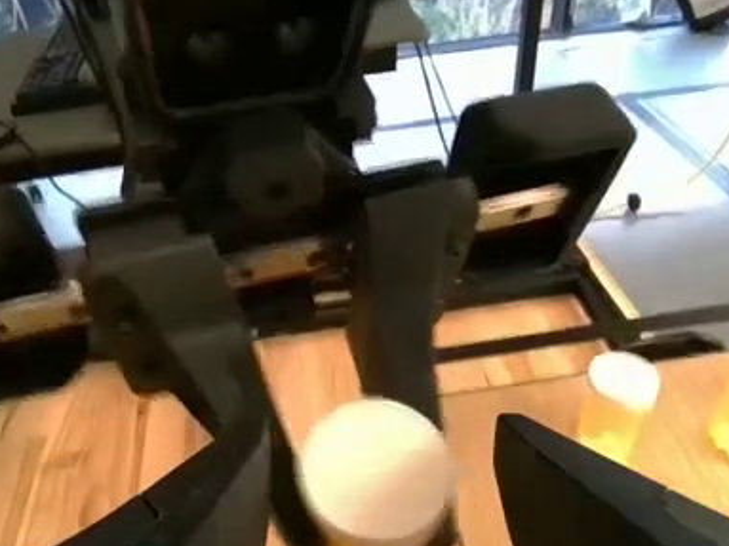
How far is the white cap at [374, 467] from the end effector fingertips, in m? around 0.006 meters
